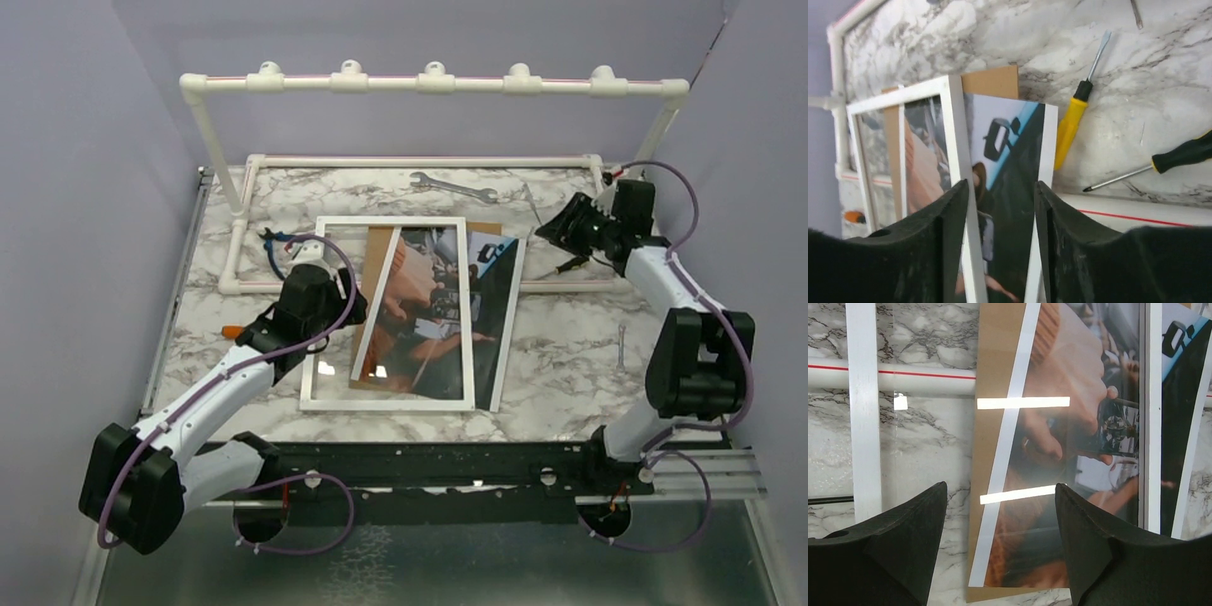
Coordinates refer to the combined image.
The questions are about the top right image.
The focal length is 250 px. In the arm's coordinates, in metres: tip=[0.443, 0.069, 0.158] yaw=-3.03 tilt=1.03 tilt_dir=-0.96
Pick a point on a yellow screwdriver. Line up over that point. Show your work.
Yellow screwdriver: at (1076, 120)
Spot straight below the gripper: (1091, 169)
Error right in the image ≈ -0.010 m
Error up in the image ≈ 0.050 m
Image right, in the arm's axes = (cos(yaw), sin(yaw)) = (cos(-3.03), sin(-3.03)) = (-0.994, -0.111)
Image up, in the arm's axes = (-sin(yaw), cos(yaw)) = (0.111, -0.994)
Move = error right × image right + error up × image up = -0.010 × (-0.994, -0.111) + 0.050 × (0.111, -0.994) = (0.015, -0.049) m
Target = tip + move = (0.443, 0.069) + (0.015, -0.049) = (0.458, 0.020) m
Length of the move = √(0.015² + (-0.049)²) = 0.051 m
Lined up before moving (within 0.02 m)? 0.051 ≥ 0.02, so no
